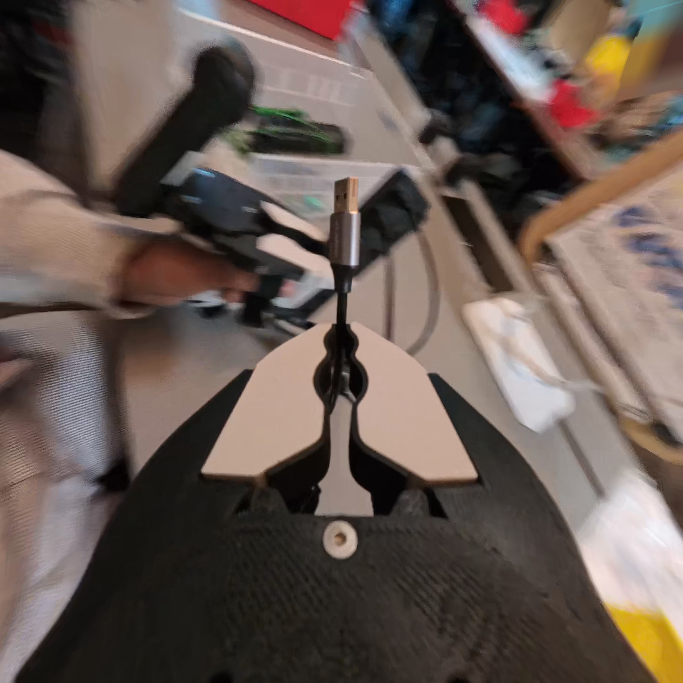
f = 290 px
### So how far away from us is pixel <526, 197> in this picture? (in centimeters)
228.9

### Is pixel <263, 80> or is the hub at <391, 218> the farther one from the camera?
pixel <263, 80>

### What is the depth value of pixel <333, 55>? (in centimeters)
70.2

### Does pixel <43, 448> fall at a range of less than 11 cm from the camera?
nope

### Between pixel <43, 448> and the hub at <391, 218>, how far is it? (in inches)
14.0

